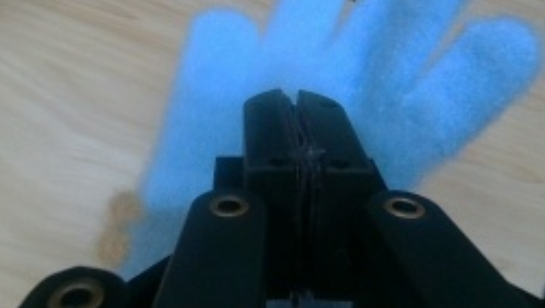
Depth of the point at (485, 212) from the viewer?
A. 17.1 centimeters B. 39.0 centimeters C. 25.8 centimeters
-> C.
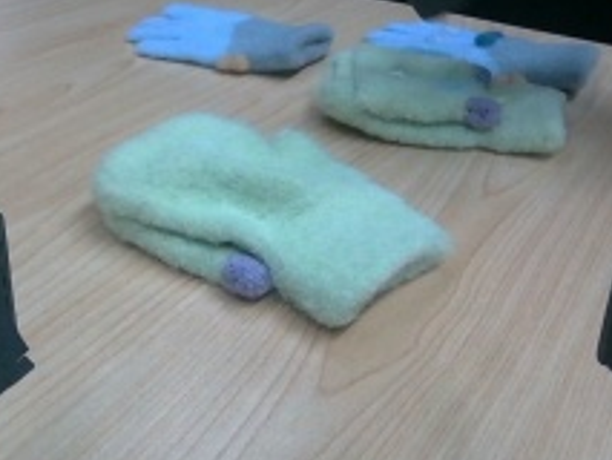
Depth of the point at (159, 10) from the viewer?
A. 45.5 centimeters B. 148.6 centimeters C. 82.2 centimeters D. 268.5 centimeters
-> A.
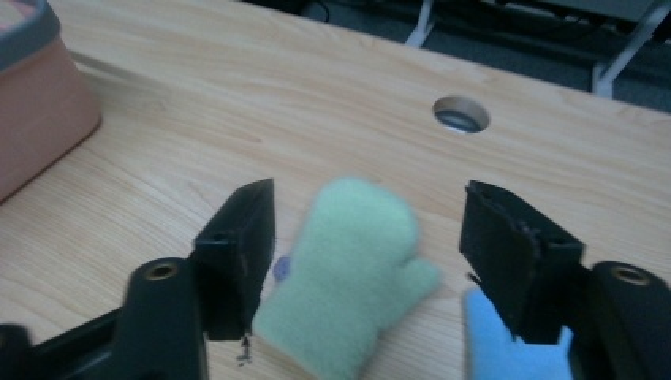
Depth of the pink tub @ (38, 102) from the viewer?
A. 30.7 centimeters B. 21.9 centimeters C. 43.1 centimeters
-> B.
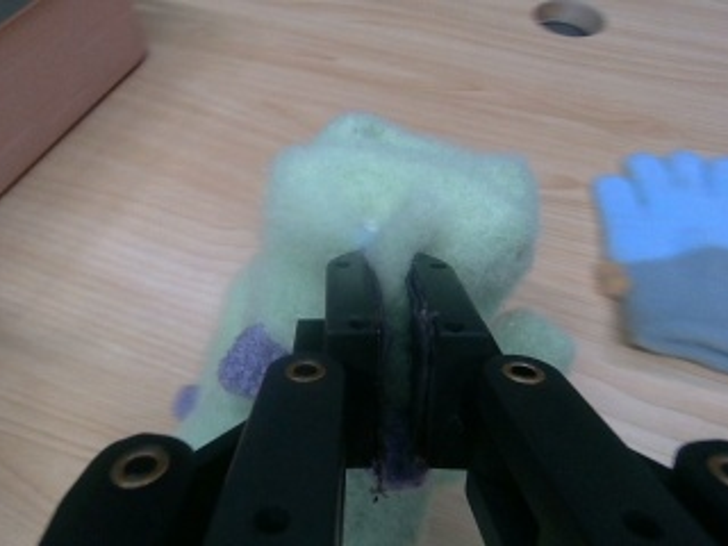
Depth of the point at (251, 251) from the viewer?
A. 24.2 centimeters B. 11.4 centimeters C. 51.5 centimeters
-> A.
